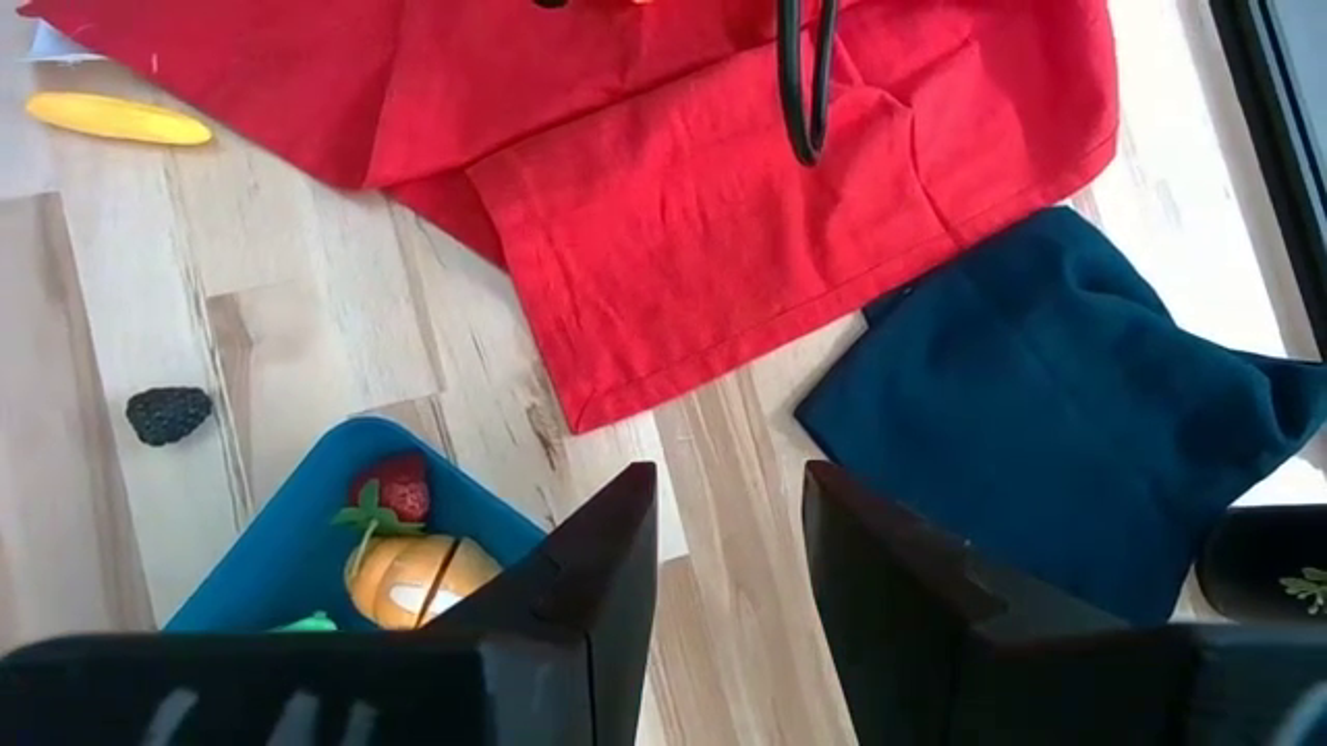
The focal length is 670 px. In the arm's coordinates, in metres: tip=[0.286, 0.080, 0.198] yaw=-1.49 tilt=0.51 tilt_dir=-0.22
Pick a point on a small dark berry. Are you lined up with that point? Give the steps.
Small dark berry: at (168, 413)
Going straight down, the gripper lands at: (627, 469)
Error right in the picture ≈ -0.184 m
Error up in the picture ≈ 0.022 m
Picture right, in the arm's axes = (cos(yaw), sin(yaw)) = (cos(-1.49), sin(-1.49)) = (0.081, -0.997)
Picture up, in the arm's axes = (-sin(yaw), cos(yaw)) = (0.997, 0.081)
Move = error right × picture right + error up × picture up = -0.184 × (0.081, -0.997) + 0.022 × (0.997, 0.081) = (0.007, 0.185) m
Goal = tip + move = (0.286, 0.080) + (0.007, 0.185) = (0.293, 0.265) m
Length of the move = √(0.007² + 0.185²) = 0.185 m
Lined up (within 0.02 m)? 0.185 ≥ 0.02, so no
